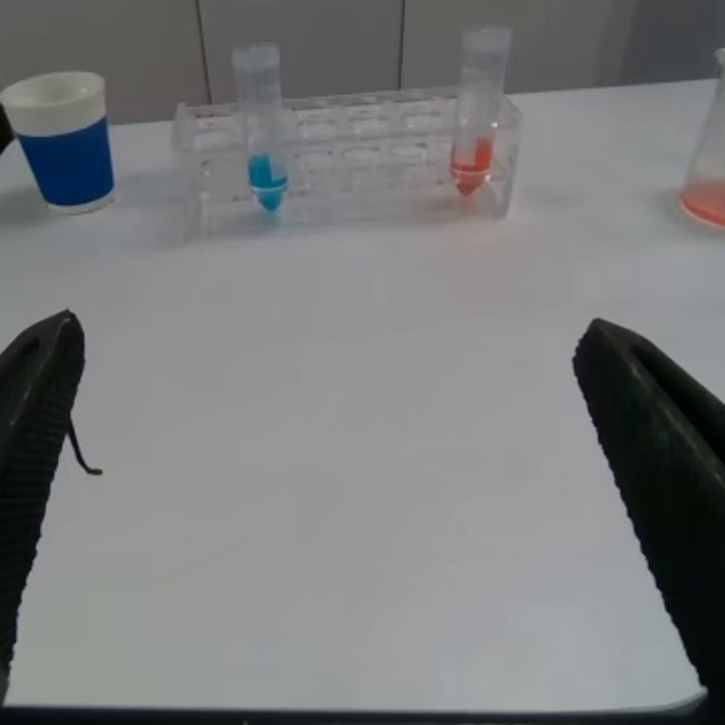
### If the photo were rotated 180 degrees, which side of the blue-and-white paper cup would the test tube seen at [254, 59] be on, left or right?
Left.

### If the blue-and-white paper cup were knocked straight sideways toward the closer of the photo's left and right edges, which edge would it head for, left or right?
Left.

